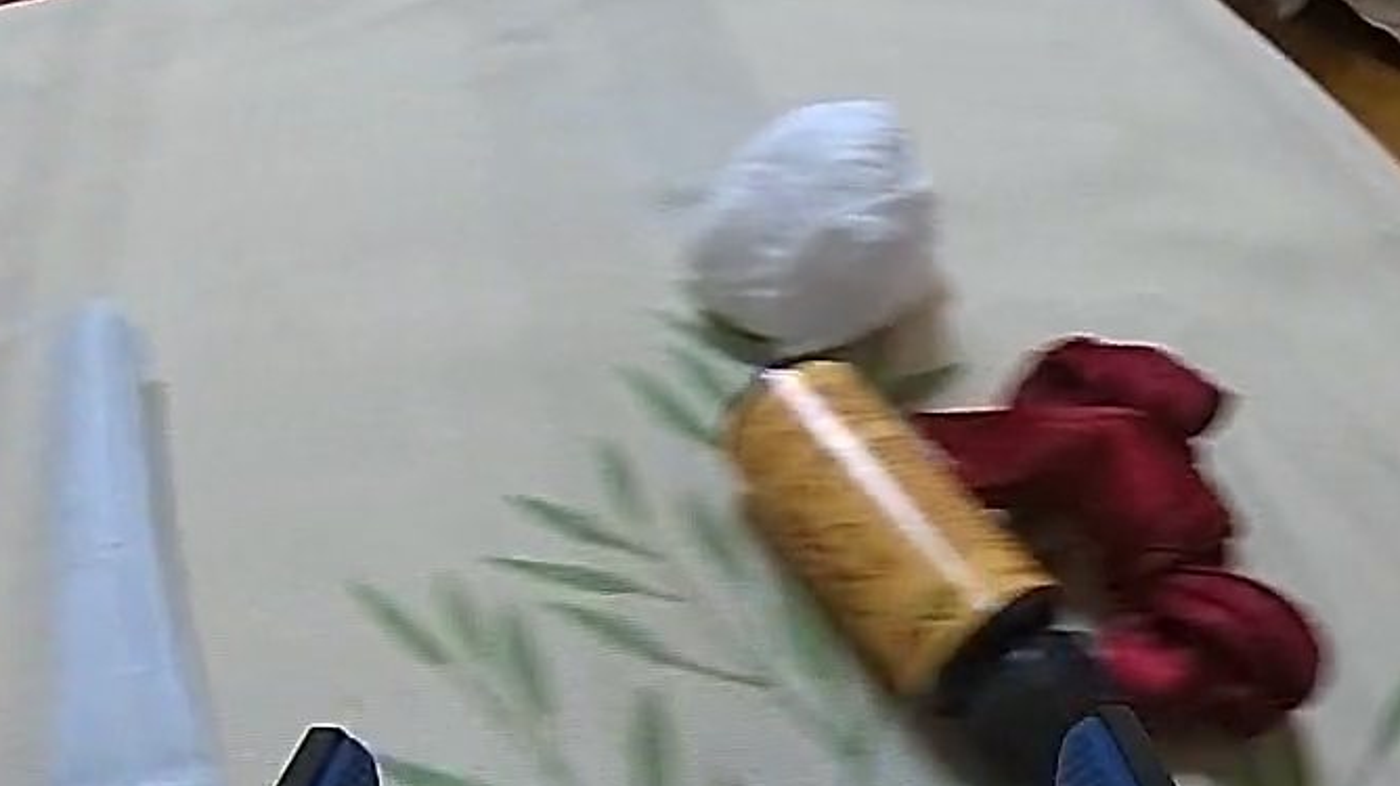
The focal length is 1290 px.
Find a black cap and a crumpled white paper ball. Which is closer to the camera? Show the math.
Black cap: at (1023, 701), depth ~ 15.7 cm
Crumpled white paper ball: at (816, 254), depth ~ 20.2 cm
Comparison: 15.7 < 20.2
Closer to the camera: black cap
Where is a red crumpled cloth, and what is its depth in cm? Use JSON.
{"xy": [1139, 531], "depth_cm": 17.2}
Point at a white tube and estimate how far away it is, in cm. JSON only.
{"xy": [116, 594], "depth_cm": 17.2}
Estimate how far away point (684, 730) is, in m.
0.170
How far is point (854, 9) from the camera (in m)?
0.314
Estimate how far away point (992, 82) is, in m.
0.291
